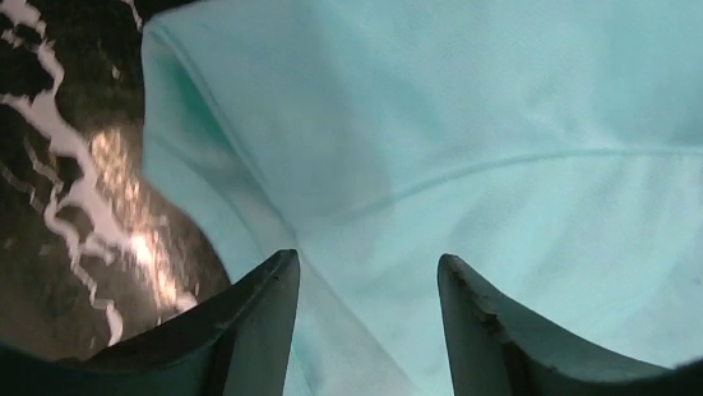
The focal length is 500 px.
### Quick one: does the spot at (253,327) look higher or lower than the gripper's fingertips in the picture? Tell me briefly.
In the picture, the spot at (253,327) appears lower than the gripper's fingertips.

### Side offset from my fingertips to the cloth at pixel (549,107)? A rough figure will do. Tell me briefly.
7 centimeters right, approximately.

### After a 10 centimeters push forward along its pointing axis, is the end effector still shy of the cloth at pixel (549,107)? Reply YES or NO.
NO

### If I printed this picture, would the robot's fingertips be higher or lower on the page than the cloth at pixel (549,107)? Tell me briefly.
The robot's fingertips are lower in the picture.

